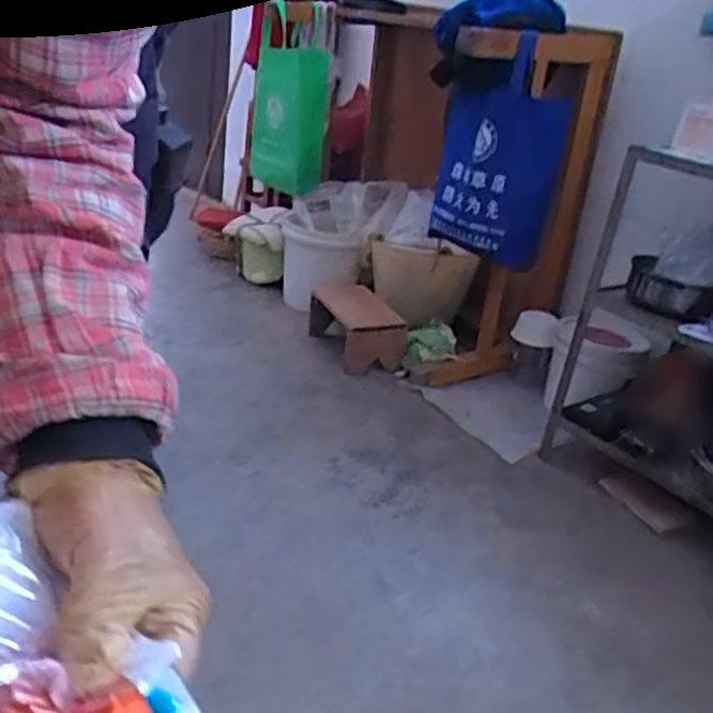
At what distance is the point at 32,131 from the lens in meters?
0.347

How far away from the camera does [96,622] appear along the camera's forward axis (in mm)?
261

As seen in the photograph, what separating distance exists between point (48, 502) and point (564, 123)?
1.566 meters

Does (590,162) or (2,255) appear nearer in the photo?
(2,255)

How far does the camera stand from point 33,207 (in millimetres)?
346

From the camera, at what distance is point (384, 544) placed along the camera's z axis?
128.4 cm

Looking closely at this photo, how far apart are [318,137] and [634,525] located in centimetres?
129.0

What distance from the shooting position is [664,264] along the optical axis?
4.693 ft

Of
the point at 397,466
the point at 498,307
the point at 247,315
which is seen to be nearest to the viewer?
the point at 397,466

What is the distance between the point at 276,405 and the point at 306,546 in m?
0.514

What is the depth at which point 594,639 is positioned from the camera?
3.757ft

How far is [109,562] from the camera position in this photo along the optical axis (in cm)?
27.8

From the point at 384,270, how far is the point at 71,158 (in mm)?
1745

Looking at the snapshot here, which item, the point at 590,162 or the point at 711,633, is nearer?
the point at 711,633

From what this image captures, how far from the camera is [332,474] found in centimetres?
144.5

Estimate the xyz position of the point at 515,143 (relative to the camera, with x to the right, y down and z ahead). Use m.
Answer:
(0.344, -0.460, 1.603)

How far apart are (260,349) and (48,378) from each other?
66.18 inches

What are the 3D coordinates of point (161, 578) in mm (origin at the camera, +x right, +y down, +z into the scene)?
(-77, 88, 294)

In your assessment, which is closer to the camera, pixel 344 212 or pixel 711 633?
pixel 711 633

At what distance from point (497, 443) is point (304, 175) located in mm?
941

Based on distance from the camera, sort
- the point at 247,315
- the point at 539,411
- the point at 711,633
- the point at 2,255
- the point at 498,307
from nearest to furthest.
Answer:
the point at 2,255, the point at 711,633, the point at 539,411, the point at 498,307, the point at 247,315

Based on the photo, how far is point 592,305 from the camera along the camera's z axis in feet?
4.926

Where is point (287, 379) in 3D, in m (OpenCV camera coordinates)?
(-0.175, 0.058, 1.882)
